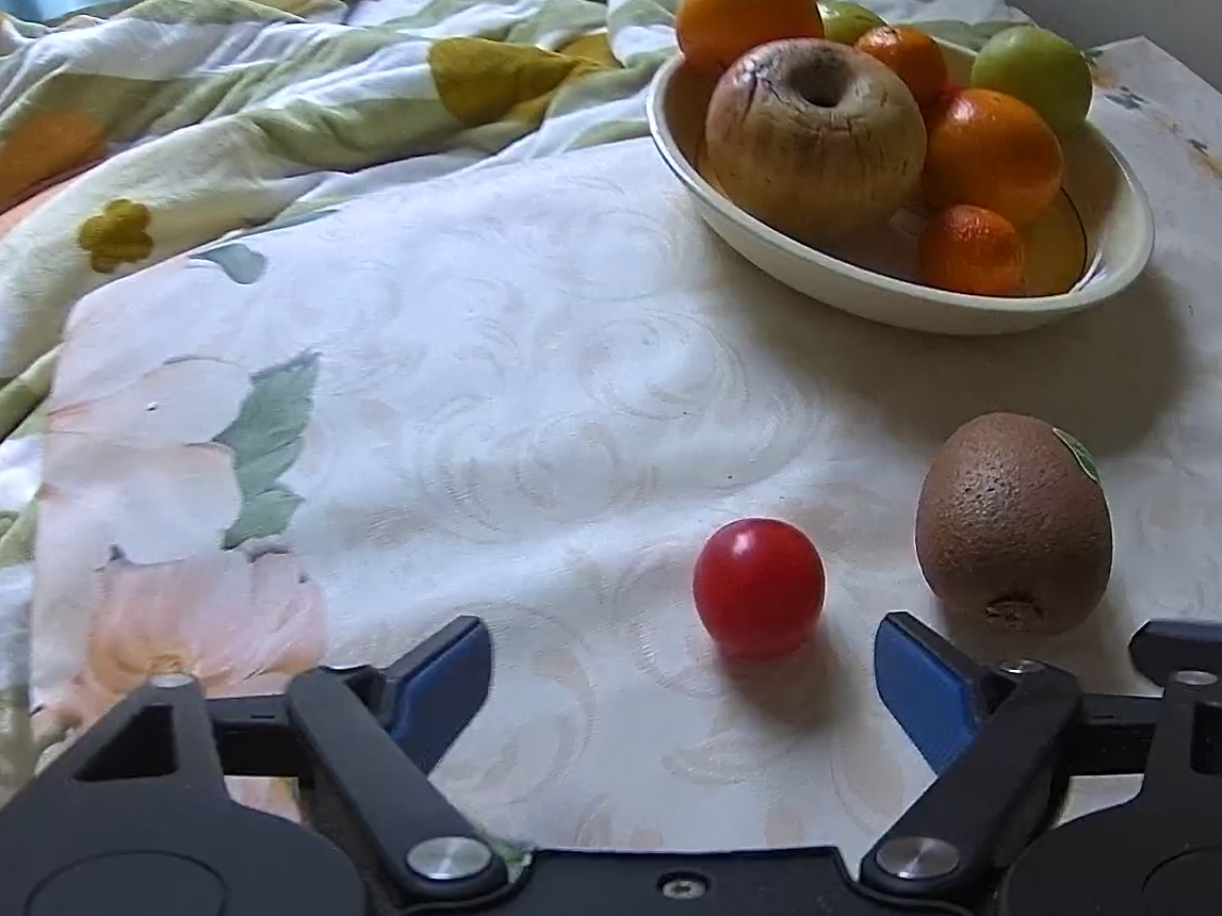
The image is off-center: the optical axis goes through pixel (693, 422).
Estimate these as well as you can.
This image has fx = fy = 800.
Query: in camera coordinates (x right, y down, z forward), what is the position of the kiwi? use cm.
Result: 7.4, 1.6, 16.8
